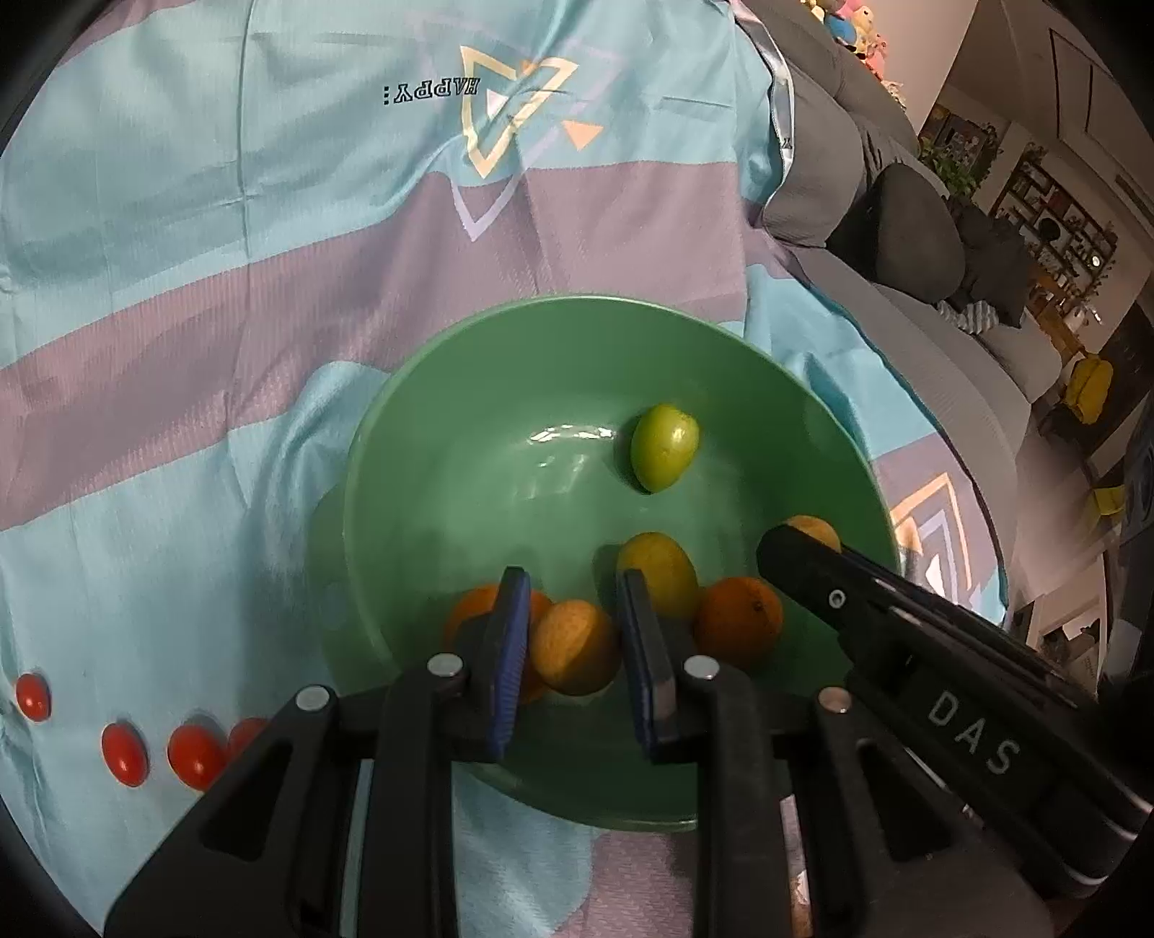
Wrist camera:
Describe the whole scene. A black gripper reaches over a bowl of small fruit that sits on a patterned cloth, with a few small red fruits lying on the cloth nearby. A grey sofa with dark cushions runs along the right, and a living area with shelves and plants is visible behind it.
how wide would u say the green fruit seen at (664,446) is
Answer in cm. about 3 centimeters
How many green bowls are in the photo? There is one green bowl.
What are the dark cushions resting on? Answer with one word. Sofa
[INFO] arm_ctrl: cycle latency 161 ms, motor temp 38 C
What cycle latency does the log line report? 161 ms
